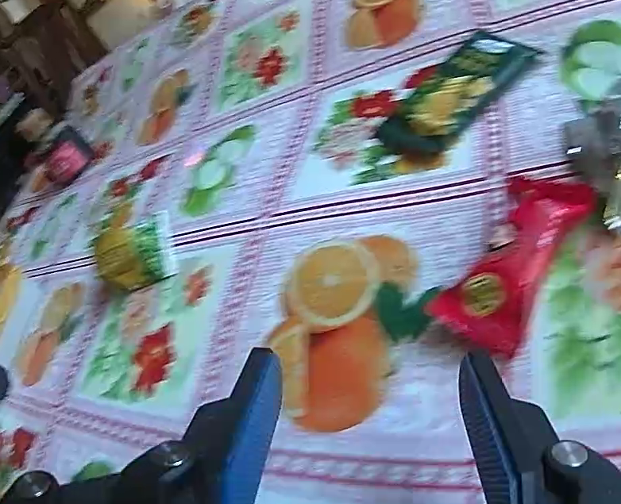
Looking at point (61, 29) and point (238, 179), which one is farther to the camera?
point (61, 29)

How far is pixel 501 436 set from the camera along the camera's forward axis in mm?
81

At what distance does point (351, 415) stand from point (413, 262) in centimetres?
6.7

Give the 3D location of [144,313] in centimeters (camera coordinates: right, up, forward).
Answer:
(-9.6, -3.6, 26.9)

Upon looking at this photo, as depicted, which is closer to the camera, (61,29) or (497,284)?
(497,284)

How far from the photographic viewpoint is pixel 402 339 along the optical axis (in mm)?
175

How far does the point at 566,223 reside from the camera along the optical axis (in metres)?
0.15

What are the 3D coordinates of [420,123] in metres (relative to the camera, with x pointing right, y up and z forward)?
(0.054, 0.064, 0.233)

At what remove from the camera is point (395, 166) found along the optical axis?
23.6 centimetres

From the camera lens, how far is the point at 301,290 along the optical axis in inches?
8.50

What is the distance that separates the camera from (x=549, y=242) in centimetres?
14.9

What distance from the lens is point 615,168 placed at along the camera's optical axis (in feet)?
0.48

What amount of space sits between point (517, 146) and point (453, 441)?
0.435 ft

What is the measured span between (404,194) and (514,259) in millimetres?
80

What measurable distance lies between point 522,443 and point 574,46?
8.74 inches

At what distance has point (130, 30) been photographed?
8.721ft

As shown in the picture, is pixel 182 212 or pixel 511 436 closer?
pixel 511 436

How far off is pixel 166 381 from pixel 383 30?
25.5 cm

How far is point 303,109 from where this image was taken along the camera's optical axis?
1.048 ft

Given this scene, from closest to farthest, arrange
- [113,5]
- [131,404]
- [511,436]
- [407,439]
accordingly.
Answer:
[511,436] → [407,439] → [131,404] → [113,5]

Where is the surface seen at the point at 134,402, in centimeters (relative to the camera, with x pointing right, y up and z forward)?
(-9.0, -7.5, 22.8)

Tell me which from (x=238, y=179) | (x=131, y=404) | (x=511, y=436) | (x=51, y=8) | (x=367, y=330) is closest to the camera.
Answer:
(x=511, y=436)
